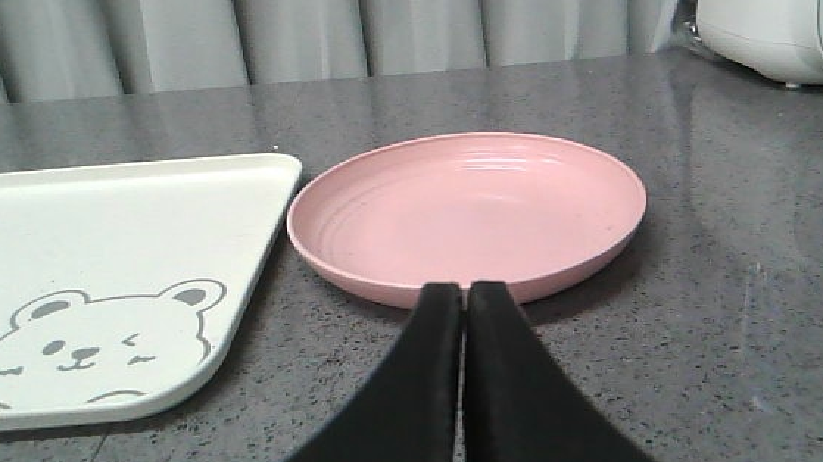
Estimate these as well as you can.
- Give the distance from the end effector fingertips to the pink plate seen at 530,212. Report lengths in millimetres.
- 315 mm.
- Left/right offset of the tray seen at 131,264 with respect to the end effector in millimetres?
- Left by 185 mm.
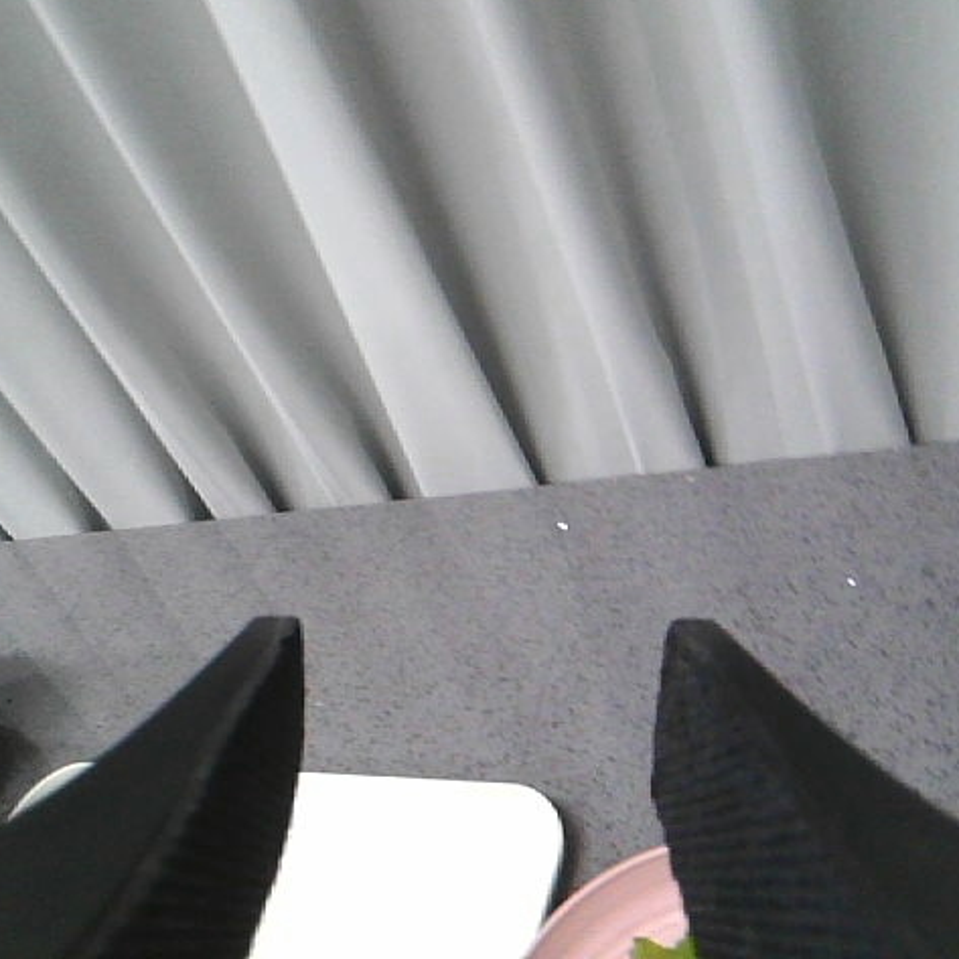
- Give the distance from the end effector fingertips to the pink plate seen at 629,903. Report lengths in millimetres.
- 356 mm.
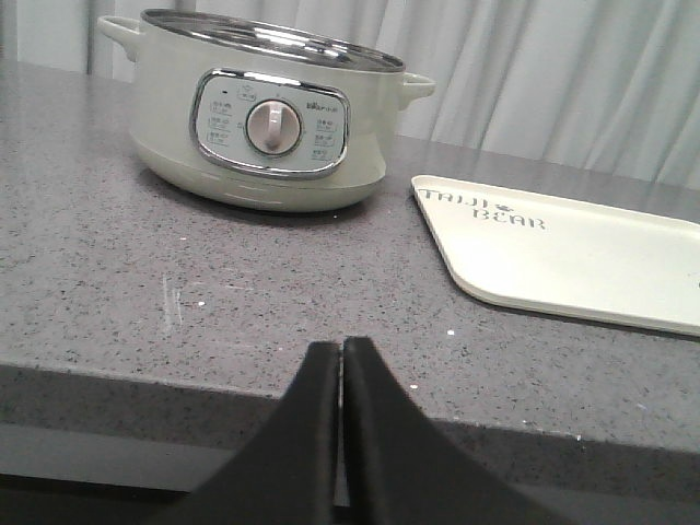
- Give the distance from the end effector fingertips to the tray seen at 536,252. Report lengths in millimetres.
- 423 mm.
